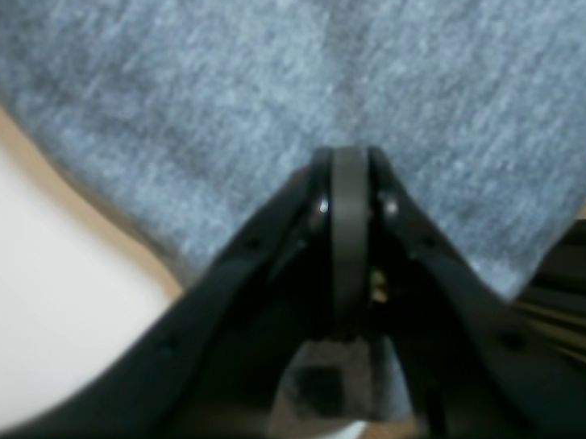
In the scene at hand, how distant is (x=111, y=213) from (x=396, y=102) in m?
0.09

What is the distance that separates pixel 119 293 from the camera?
0.12 m

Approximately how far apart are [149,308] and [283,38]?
0.09m

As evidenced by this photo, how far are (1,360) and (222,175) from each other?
2.81 inches

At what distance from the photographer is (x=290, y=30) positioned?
126mm

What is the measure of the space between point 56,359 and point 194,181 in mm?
57

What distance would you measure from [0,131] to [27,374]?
0.06 metres

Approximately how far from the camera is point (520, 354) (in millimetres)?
58

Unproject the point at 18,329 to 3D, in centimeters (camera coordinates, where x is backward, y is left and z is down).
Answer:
(-12.0, 6.9, 2.7)

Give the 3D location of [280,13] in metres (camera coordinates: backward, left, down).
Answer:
(-0.126, 0.003, -0.060)

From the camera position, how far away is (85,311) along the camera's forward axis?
0.12 metres

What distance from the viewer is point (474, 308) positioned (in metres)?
0.07

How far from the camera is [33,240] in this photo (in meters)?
0.12

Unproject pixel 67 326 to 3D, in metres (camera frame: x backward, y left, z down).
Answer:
(-0.123, 0.058, 0.028)

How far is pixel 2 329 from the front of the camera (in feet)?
0.39

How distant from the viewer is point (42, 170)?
4.85 inches

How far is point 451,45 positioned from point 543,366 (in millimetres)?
101

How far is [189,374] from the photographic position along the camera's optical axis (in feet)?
0.20
